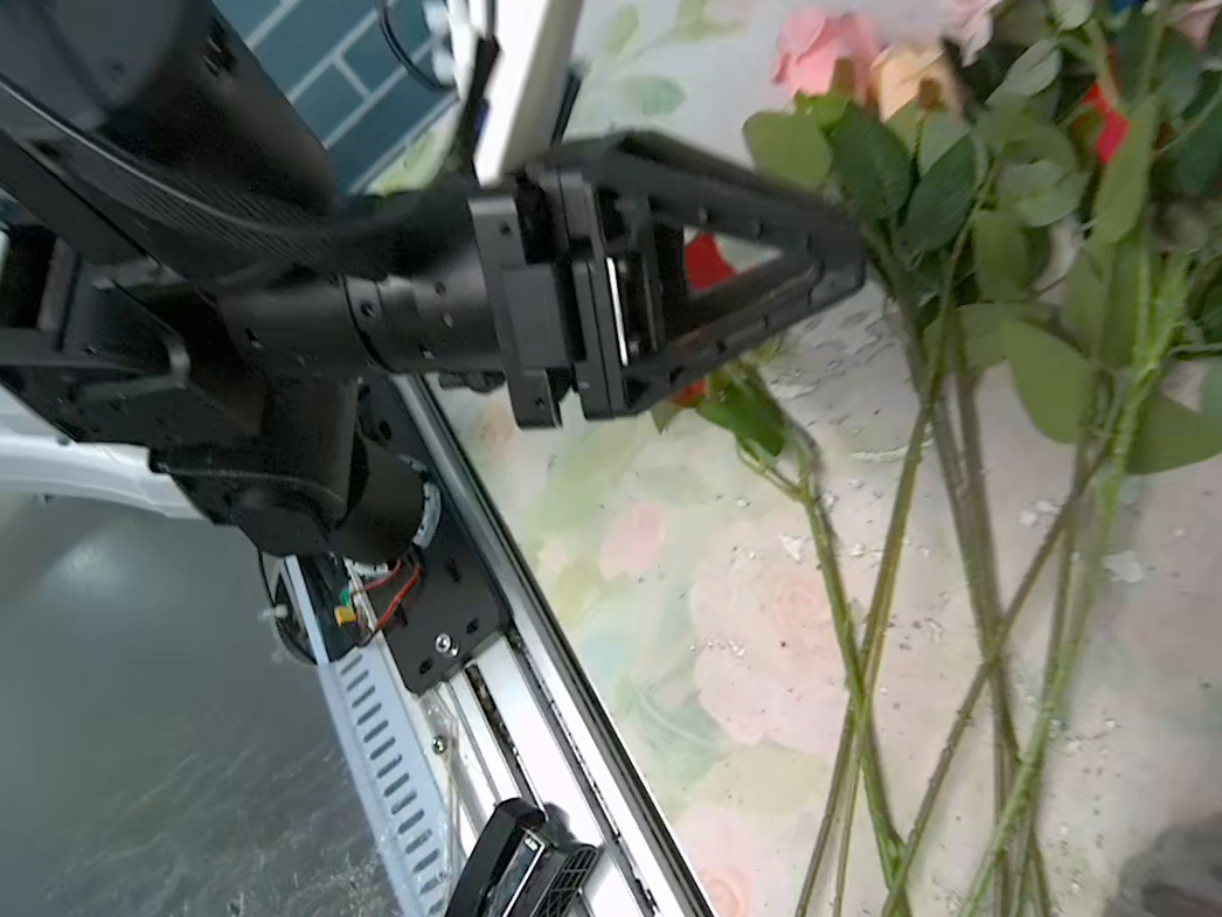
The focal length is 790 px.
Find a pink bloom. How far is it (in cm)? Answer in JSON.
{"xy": [819, 39], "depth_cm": 40.2}
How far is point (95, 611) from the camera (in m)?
0.562
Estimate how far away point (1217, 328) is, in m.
0.329
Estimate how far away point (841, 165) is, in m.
0.395
